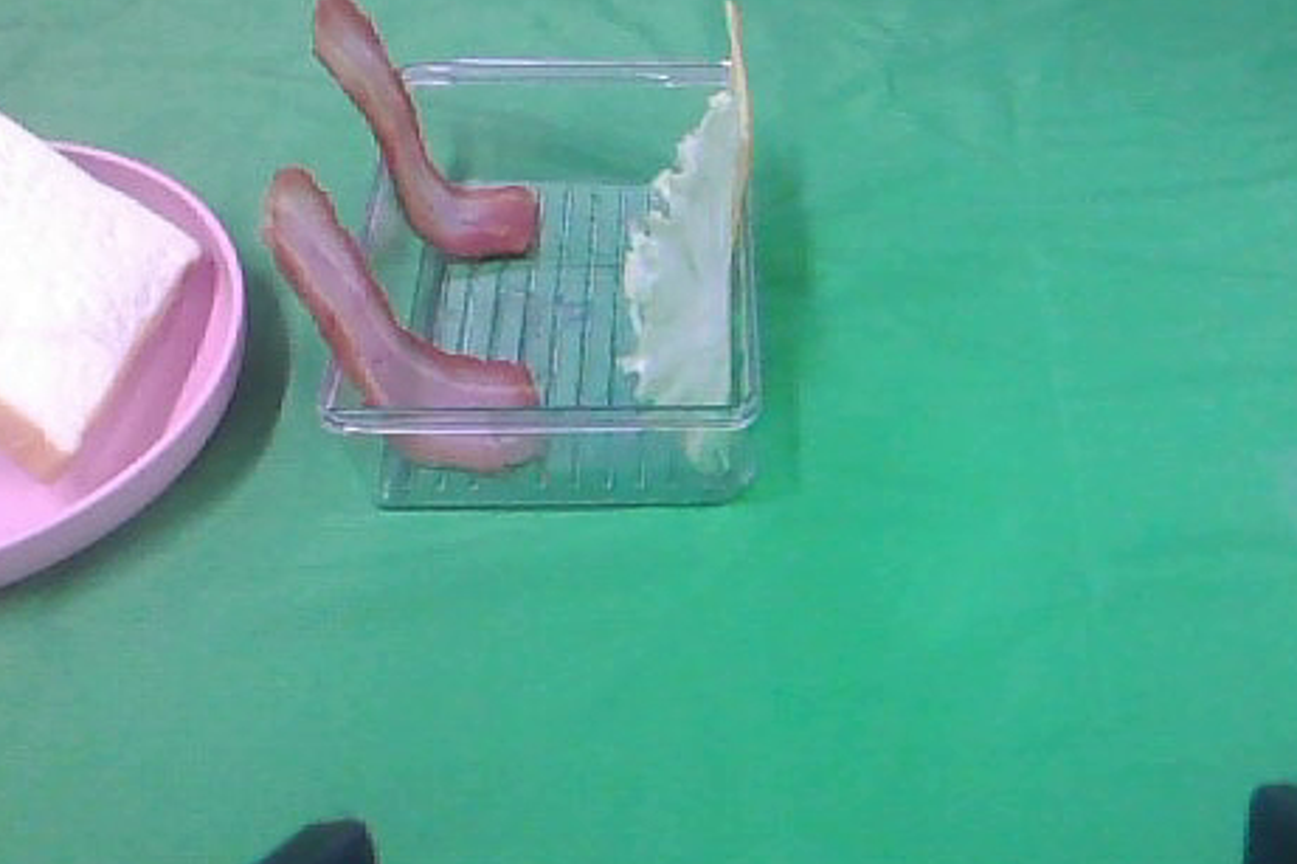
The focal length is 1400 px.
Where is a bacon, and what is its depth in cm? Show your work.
Pixel: (465, 220)
Opposite edges: (313, 40), (515, 255)
Size in the image = sqrt((515 - 313)**2 + (255 - 40)**2) = 295 px
True size ~ 10.4 cm
Distance from the camera = focal length * true size / size in the image = 1400 * 10.4 / 295 = 49.4 cm
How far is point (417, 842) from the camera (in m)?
0.383
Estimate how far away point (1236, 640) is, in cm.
43.6
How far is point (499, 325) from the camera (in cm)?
51.3
